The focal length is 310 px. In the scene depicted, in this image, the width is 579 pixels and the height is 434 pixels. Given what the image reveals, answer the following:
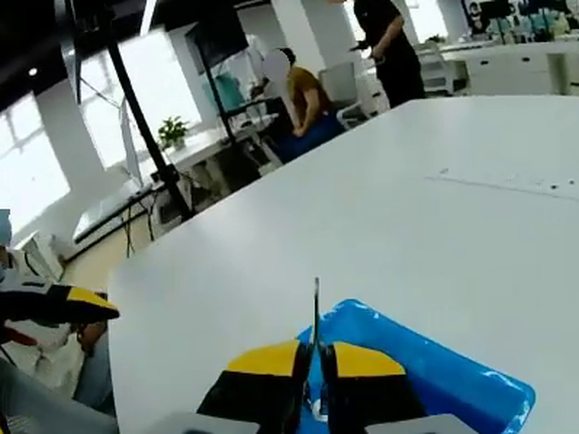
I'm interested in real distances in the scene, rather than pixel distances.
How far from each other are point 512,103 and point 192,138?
332.2 centimetres

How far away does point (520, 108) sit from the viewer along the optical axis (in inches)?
23.60

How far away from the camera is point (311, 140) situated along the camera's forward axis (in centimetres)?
207.7

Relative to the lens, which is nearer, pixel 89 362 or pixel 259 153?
pixel 89 362

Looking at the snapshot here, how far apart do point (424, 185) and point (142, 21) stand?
13.343 feet

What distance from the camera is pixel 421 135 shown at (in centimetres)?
66.8

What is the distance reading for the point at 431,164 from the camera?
516 millimetres

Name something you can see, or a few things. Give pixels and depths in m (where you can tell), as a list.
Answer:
- container (483, 396): 0.136 m
- tweezers (315, 318)

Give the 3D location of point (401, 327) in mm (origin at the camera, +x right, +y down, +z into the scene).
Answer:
(74, 76, 190)

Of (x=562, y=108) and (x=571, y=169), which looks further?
(x=562, y=108)

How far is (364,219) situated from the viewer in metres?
0.440

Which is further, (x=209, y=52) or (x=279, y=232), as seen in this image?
(x=209, y=52)

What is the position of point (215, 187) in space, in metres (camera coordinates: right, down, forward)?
(-0.717, -0.272, 2.895)

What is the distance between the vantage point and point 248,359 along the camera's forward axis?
8.8 centimetres

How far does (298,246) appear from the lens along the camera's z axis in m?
0.448

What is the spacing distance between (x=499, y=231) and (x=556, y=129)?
0.374 m

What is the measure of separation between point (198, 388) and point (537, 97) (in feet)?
3.316

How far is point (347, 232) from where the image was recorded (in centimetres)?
42.8
